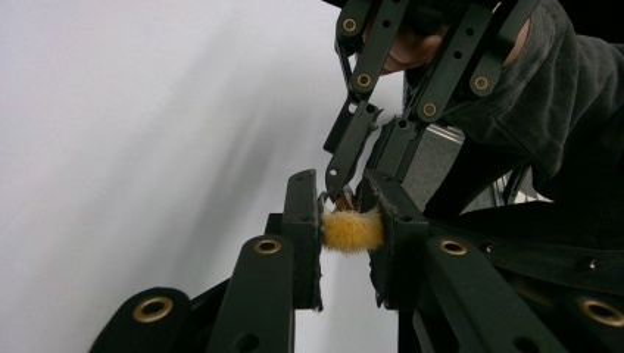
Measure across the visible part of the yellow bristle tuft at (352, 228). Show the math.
Physical span ~ 1.1 cm
Endpoints: (352, 211), (353, 252)
Span in pixels = sqrt((353 - 352)**2 + (252 - 211)**2) = 41 px
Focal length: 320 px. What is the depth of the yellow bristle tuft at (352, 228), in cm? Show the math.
Depth = focal length * physical span / span in pixels = 320 * 1.1 / 41 = 8.6 cm
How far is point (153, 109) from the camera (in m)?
0.269
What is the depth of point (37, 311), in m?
0.176
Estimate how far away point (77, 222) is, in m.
0.205
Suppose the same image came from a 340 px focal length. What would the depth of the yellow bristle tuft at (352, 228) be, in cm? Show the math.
Depth = focal length * physical span / span in pixels = 340 * 1.1 / 41 = 9.1 cm
